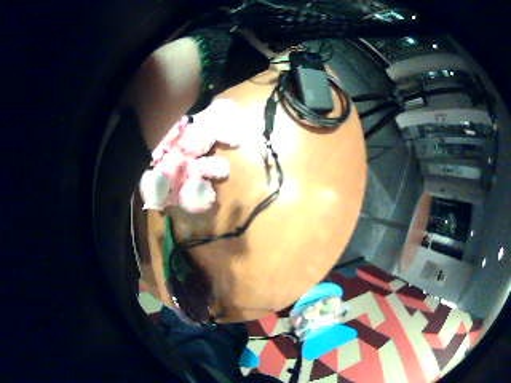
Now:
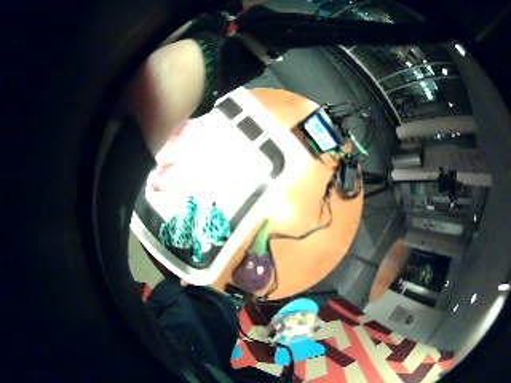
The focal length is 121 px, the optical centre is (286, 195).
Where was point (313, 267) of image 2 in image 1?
[295, 270]
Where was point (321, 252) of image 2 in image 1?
[303, 245]
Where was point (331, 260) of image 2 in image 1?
[328, 252]
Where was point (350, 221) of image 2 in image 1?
[350, 174]
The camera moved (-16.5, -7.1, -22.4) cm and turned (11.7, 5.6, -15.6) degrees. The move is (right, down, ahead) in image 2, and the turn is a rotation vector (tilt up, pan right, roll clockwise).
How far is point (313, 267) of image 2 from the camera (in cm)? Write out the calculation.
Match in image 1: (295, 270)
Lens distortion: too large to triangulate
Depth by eye: about 43.2 cm
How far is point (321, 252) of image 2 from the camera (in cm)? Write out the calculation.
Match in image 1: (303, 245)
Lens distortion: too large to triangulate
Depth by eye: about 44.6 cm
